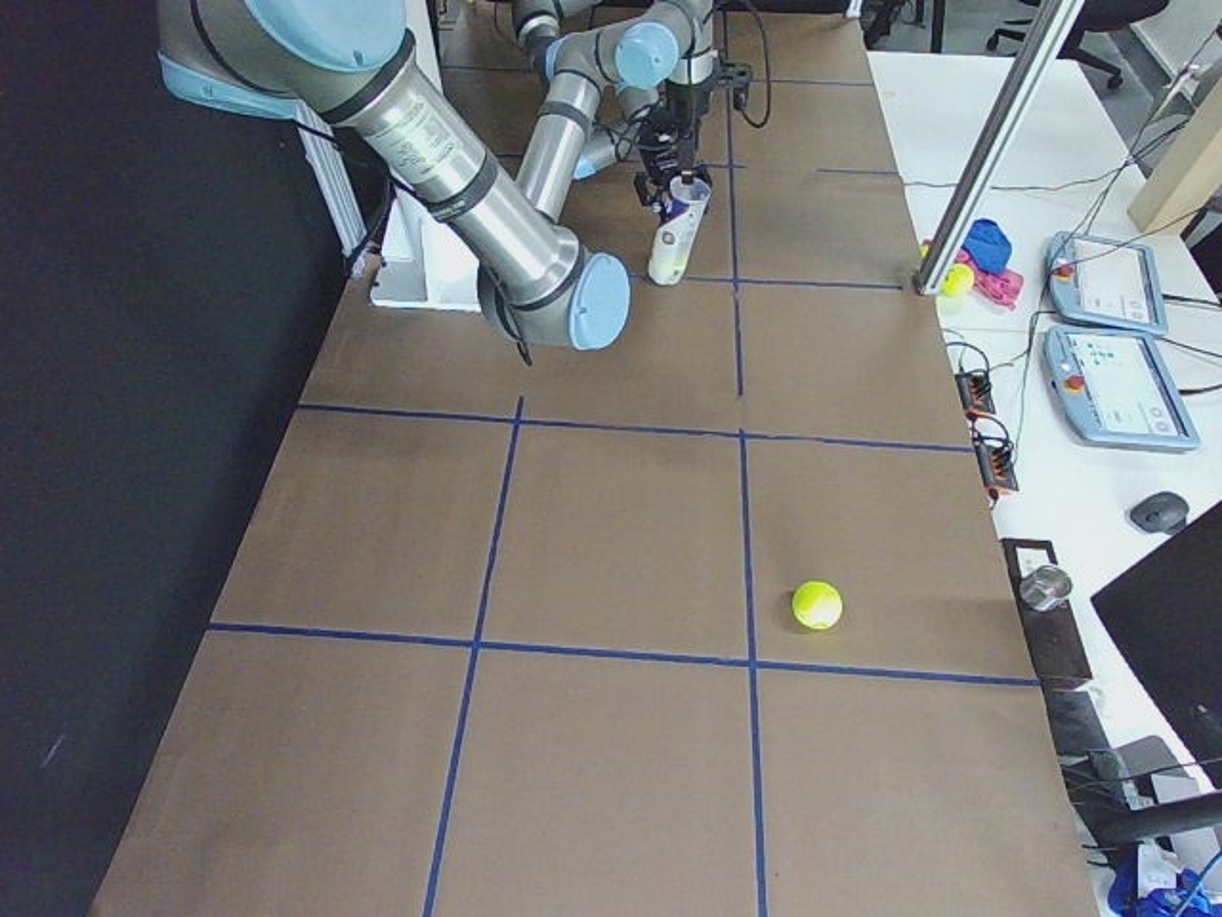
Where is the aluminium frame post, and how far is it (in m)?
(1039, 48), 1.033 m
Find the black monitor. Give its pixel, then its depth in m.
(1163, 614), 0.886 m
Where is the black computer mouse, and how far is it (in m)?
(1158, 511), 1.242 m
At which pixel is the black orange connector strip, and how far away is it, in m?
(995, 459), 1.288 m
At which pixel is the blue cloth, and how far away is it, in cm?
(988, 245), 166.9 cm
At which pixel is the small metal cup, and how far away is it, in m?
(1045, 587), 1.086 m
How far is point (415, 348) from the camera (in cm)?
135.5
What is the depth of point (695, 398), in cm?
128.8
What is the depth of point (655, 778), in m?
0.92
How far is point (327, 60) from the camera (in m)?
0.56
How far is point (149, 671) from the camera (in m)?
1.07
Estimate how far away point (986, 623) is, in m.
1.04
